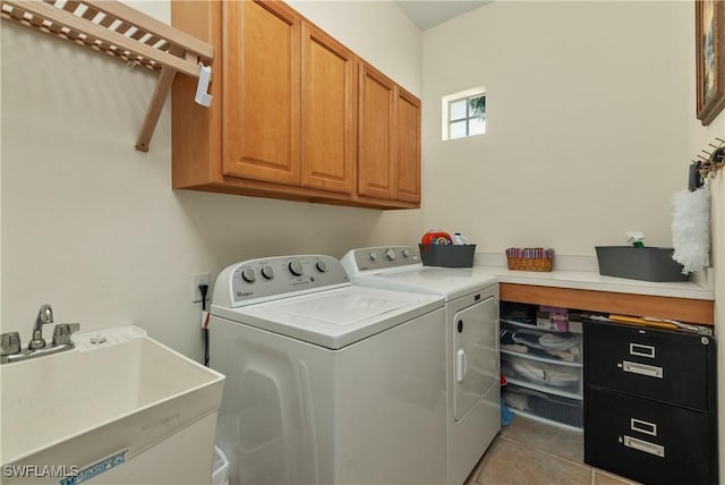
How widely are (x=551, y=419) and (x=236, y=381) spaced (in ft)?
6.39

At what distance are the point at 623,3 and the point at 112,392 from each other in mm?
3191

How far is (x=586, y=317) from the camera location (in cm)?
172

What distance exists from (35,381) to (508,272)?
220cm

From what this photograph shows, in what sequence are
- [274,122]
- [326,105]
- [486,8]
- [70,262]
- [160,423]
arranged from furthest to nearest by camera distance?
[486,8], [326,105], [274,122], [70,262], [160,423]

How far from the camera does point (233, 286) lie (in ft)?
4.01

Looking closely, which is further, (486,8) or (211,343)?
(486,8)

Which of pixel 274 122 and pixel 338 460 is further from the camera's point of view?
pixel 274 122

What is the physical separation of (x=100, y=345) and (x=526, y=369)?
7.17 feet

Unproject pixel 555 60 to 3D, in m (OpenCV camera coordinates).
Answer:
(1.31, -1.23, 2.25)

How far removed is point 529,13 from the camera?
7.67ft

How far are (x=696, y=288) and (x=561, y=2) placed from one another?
6.43 feet

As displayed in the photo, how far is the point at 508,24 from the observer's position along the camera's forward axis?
242 centimetres

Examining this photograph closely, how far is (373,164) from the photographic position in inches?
75.0

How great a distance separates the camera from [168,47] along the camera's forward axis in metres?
1.13

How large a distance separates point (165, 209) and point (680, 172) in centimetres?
265

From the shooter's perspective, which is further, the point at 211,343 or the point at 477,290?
the point at 477,290

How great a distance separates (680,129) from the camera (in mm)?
1878

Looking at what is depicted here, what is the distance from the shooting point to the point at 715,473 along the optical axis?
4.56 feet

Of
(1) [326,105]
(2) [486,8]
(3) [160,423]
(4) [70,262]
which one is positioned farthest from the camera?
(2) [486,8]

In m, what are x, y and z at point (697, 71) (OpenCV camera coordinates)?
(1.49, -0.76, 1.48)

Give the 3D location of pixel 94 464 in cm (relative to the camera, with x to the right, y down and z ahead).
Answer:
(-48, 40, 60)

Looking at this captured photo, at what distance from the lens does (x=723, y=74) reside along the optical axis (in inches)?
42.9
